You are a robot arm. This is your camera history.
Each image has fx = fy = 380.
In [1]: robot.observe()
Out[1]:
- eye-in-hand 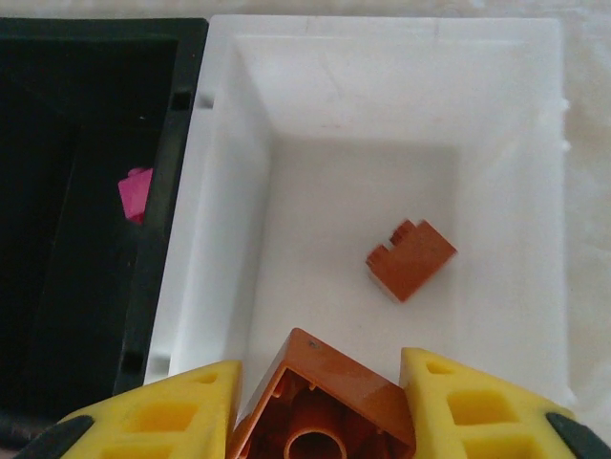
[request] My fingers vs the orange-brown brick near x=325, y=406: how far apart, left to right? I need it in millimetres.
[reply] 3 mm right.
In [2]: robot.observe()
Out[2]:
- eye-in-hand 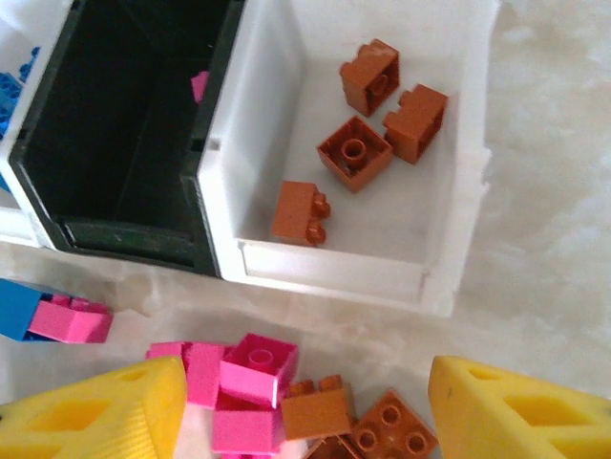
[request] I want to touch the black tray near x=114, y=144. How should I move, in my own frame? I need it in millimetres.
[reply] 135 mm left / 15 mm up / 197 mm forward.
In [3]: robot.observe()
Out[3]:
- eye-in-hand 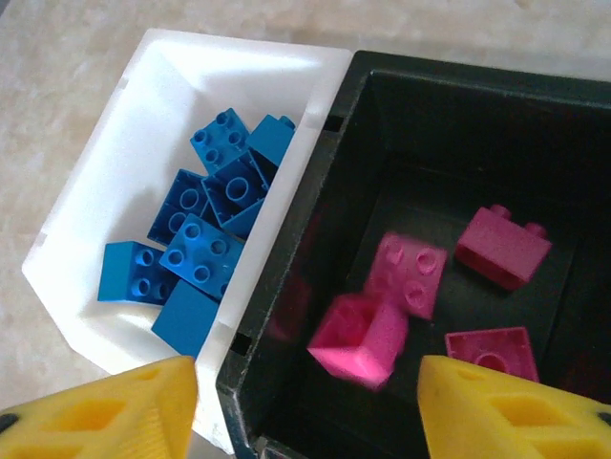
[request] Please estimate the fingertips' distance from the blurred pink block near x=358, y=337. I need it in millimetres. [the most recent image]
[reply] 80 mm.
